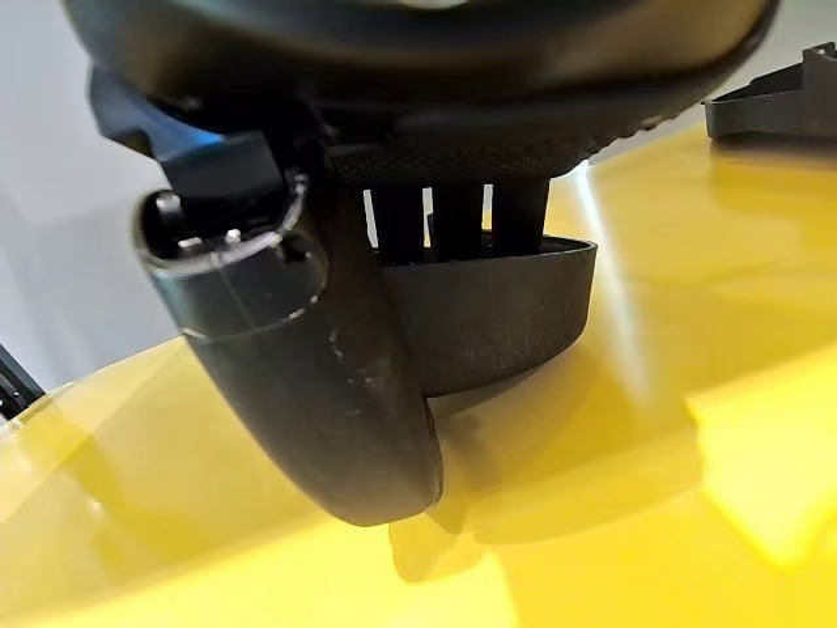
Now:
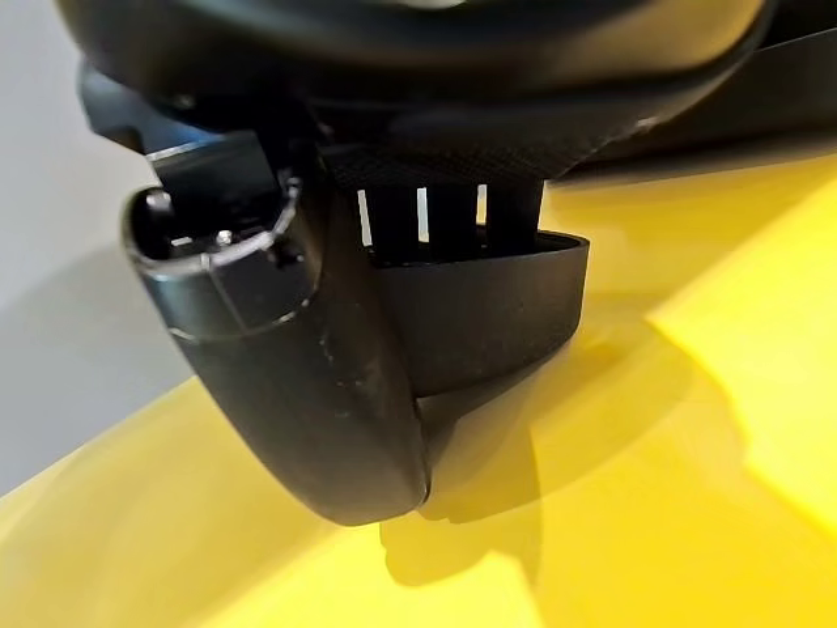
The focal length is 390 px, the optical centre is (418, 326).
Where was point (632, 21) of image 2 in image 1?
on the gripper
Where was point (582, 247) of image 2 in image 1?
on the gripper
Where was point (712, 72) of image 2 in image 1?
on the gripper
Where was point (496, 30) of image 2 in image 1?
on the gripper
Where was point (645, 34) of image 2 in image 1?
on the gripper
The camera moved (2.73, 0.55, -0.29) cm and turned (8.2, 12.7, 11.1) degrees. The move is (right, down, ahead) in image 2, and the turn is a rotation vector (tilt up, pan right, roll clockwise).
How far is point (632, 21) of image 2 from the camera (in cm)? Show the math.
Match in image 1: it moves with the camera, so can't triangulate
Depth ≈ 4.4 cm
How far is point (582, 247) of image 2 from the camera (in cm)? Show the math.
Match in image 1: it moves with the camera, so can't triangulate
Depth ≈ 9.6 cm
